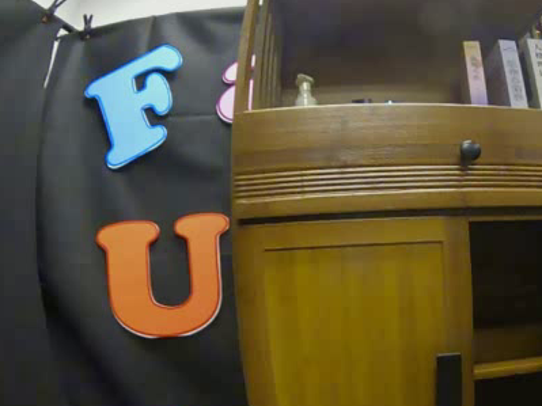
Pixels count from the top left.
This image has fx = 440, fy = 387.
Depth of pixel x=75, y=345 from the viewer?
36.0 inches

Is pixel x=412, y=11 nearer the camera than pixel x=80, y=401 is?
Yes

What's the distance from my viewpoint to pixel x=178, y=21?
42.4 inches

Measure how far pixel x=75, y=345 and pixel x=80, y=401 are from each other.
6.1 inches

